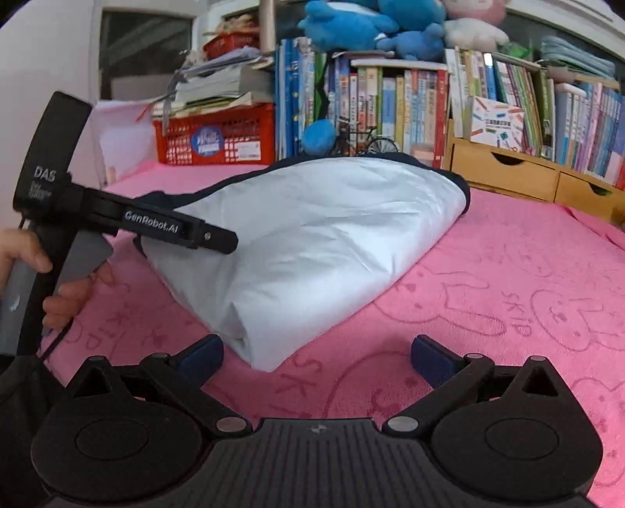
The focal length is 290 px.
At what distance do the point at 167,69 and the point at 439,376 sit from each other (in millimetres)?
952

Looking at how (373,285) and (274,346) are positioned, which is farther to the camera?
(373,285)

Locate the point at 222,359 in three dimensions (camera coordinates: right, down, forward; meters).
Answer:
(-0.047, 0.044, 0.134)

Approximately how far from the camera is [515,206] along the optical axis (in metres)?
0.400

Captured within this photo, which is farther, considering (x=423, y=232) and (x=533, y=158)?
(x=533, y=158)

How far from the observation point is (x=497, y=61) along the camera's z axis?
408 mm

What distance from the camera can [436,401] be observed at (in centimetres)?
6.4

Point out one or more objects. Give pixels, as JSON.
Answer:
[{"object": "garment", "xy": [313, 235]}]

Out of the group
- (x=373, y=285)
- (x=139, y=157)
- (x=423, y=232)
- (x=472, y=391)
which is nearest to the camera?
(x=472, y=391)

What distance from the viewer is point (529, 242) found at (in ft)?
0.931

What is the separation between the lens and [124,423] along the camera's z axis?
0.162 ft

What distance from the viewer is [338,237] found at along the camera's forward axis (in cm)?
18.1

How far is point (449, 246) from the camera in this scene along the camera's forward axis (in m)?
0.265

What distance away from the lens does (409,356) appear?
14.8 centimetres

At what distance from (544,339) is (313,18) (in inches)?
25.78

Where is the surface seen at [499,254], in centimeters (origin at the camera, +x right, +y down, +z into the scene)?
(18.2, -1.6, 25.4)

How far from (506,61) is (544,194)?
299mm

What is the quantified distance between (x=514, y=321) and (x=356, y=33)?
0.591 meters
